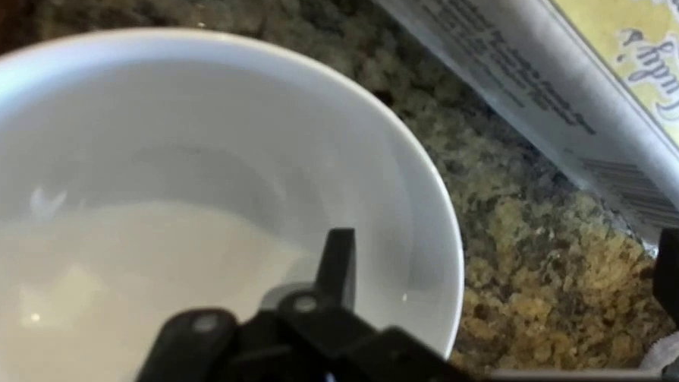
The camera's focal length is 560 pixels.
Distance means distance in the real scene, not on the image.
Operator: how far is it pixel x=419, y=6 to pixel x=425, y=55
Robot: Approximately 5.1 centimeters.
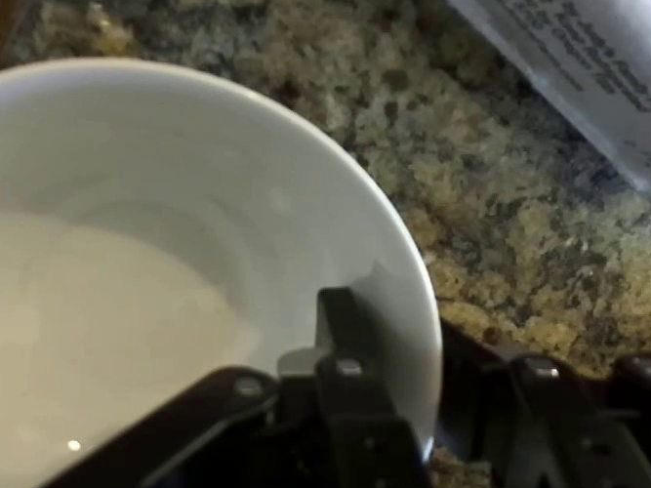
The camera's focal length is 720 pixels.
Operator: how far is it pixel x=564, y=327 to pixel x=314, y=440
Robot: Approximately 17.5 centimeters.
